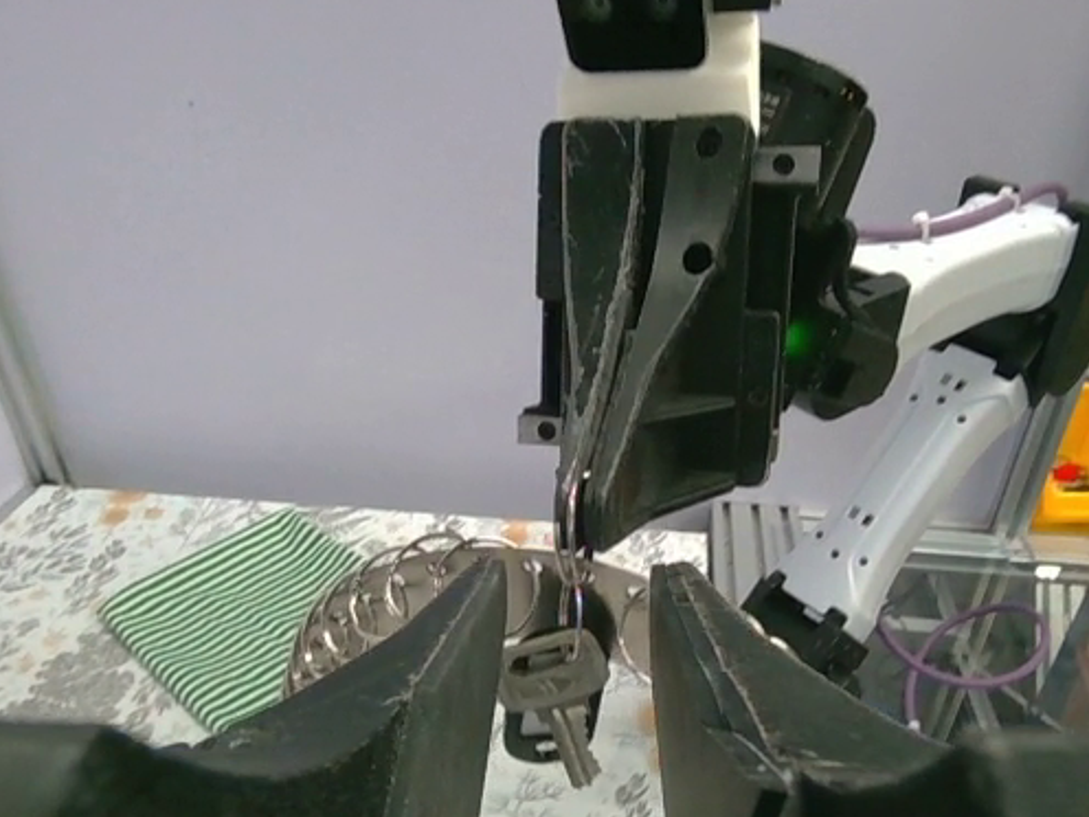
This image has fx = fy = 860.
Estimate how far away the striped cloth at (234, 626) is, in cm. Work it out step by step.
True span: about 18.2 cm
Edges: (150, 671), (352, 564)
Span in the image = sqrt((352 - 150)^2 + (671 - 564)^2) = 229 px
Distance from the camera = focal length * true span / span in the image = 860 * 18.2 / 229 = 68.3 cm
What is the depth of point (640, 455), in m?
0.200
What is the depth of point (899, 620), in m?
0.765
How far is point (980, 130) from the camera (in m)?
0.688
